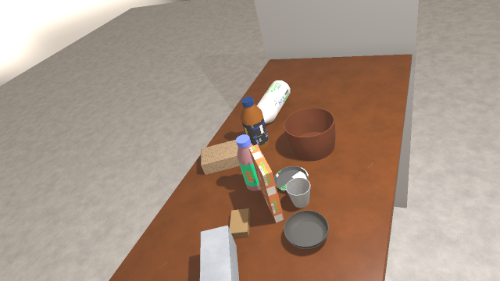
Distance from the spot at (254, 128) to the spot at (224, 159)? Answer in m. 0.11
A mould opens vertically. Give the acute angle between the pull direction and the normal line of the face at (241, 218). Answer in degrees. 0
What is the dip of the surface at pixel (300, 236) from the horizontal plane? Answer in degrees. 0
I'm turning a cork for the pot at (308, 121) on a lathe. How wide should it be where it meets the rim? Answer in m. 0.12
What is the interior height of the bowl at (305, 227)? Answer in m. 0.02
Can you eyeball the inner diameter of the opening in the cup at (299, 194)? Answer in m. 0.05
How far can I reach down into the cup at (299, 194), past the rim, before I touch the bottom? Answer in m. 0.04
